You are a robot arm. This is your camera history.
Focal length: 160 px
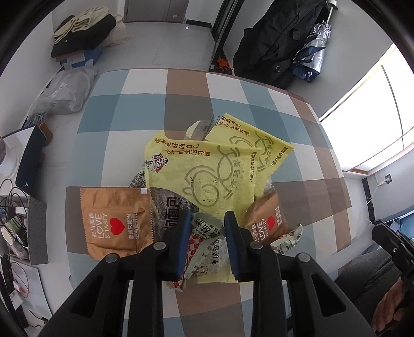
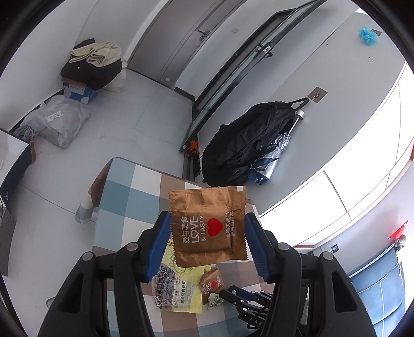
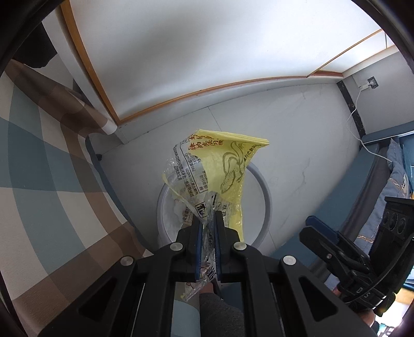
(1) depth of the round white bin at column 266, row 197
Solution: 0.276 m, roughly.
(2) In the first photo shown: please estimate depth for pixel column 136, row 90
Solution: I'd say 0.179 m.
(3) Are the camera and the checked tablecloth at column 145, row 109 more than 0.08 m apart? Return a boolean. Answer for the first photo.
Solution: True
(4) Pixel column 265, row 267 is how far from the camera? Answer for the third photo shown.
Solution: Depth: 0.065 m.
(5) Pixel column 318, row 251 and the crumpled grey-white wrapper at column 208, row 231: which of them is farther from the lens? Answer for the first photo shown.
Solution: It's pixel column 318, row 251.
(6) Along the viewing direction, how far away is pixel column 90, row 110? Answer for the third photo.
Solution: Around 0.201 m.
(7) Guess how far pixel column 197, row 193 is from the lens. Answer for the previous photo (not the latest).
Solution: I'd estimate 0.119 m.
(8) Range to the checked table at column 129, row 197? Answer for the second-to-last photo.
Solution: Depth: 0.270 m.
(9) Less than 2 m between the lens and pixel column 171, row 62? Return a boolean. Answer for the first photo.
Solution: True
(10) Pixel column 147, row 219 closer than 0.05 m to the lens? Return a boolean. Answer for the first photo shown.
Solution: False
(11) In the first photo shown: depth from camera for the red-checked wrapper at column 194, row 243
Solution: Maybe 0.121 m.
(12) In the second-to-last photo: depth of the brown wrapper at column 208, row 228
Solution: That's 0.114 m.
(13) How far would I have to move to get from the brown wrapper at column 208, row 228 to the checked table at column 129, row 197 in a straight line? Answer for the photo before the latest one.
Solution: About 0.212 m, straight-line.
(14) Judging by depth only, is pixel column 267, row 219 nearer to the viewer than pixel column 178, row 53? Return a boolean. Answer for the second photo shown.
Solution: True
